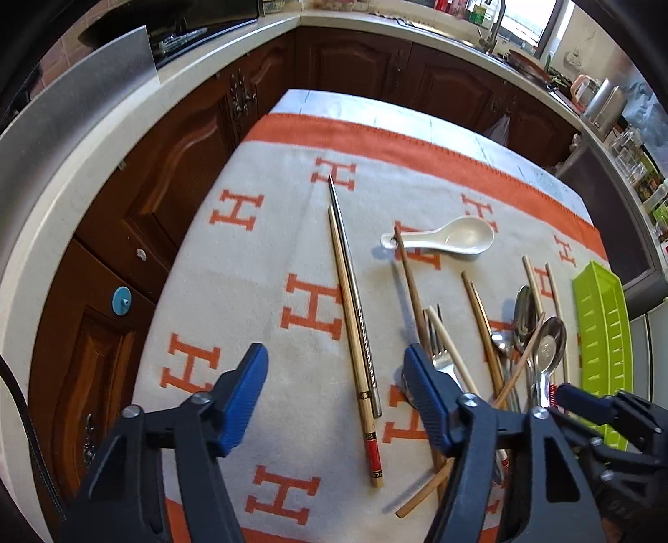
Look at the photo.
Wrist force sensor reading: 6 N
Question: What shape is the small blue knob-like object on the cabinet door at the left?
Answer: It is round.

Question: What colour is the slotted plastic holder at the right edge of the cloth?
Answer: Lime green

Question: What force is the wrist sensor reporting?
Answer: 6 N

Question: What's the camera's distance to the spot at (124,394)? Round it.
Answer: 24 centimetres

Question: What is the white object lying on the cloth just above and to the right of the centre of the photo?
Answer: It is a spoon with a short handle.

